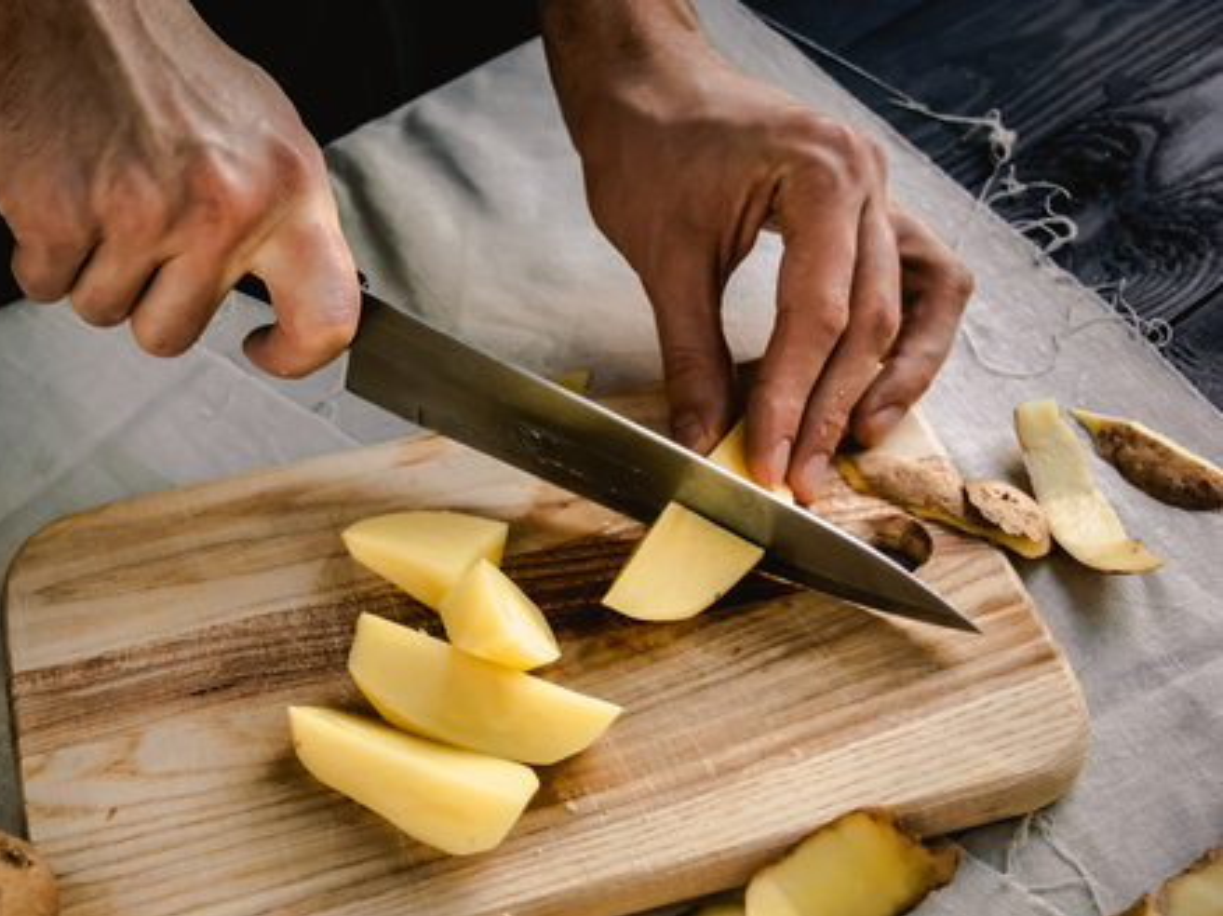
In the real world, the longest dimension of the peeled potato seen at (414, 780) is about 62 mm.
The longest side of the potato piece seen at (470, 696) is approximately 69 mm.
